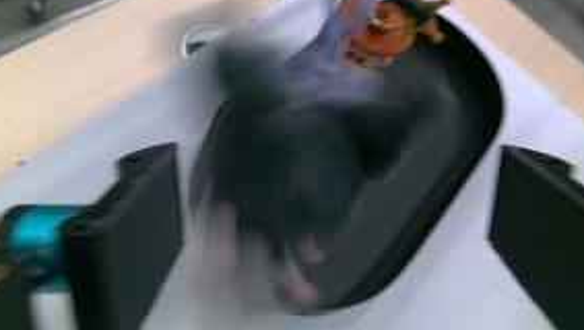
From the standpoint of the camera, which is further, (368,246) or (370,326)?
(368,246)

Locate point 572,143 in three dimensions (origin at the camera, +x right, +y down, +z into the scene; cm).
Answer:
(26.7, -2.1, 42.1)

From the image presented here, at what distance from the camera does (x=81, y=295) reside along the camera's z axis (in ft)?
0.236

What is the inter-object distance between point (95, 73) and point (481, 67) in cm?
31.8

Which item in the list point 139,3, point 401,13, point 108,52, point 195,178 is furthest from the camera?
point 139,3

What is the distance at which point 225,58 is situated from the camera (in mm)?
342

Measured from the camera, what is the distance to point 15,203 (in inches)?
9.94

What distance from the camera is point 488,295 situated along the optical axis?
1.051ft

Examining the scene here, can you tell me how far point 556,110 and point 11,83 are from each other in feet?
1.539

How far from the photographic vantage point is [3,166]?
0.272 m

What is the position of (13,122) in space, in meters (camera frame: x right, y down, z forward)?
(-0.181, -0.027, 0.289)

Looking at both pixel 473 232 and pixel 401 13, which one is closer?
pixel 401 13

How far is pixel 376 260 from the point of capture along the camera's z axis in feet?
1.002

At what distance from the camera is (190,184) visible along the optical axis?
28.2 centimetres

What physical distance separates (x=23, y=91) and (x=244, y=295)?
0.663 ft

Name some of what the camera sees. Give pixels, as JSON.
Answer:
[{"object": "blurred grey plush toy", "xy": [310, 159]}]

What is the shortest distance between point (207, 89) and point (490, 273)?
0.807ft

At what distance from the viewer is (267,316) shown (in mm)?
268
